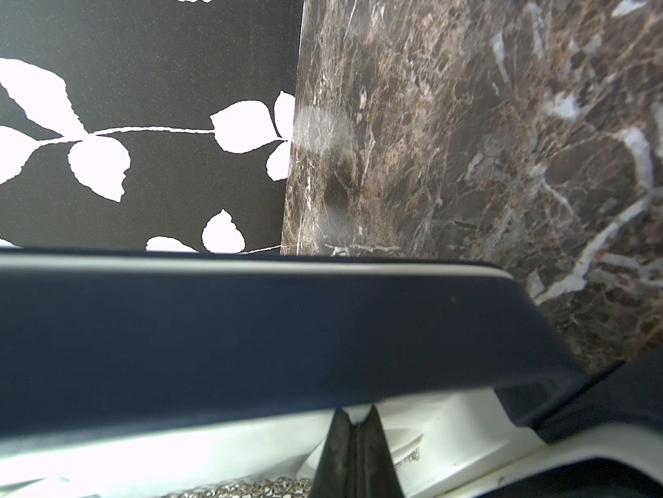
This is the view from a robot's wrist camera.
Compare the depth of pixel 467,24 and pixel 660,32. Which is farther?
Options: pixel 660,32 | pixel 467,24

pixel 467,24

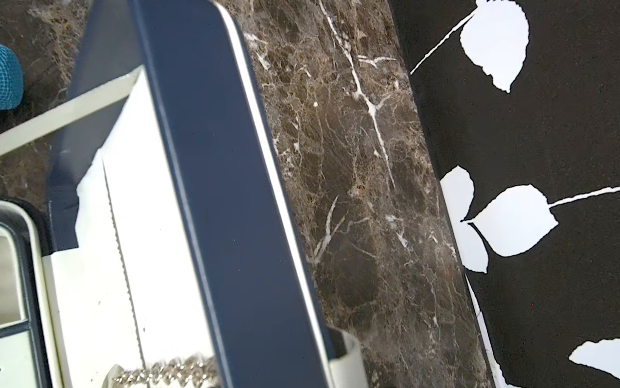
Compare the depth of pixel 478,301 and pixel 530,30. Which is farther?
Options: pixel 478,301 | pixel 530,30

pixel 478,301

